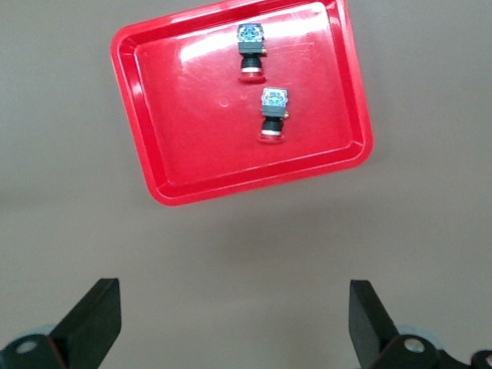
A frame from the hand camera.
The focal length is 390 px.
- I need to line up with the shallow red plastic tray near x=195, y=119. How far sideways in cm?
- 8.6 centimetres left
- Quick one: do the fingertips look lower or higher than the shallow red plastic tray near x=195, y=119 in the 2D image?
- lower
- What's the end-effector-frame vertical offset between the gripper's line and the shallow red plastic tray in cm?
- 5.8 centimetres up
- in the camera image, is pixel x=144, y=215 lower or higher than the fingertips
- higher
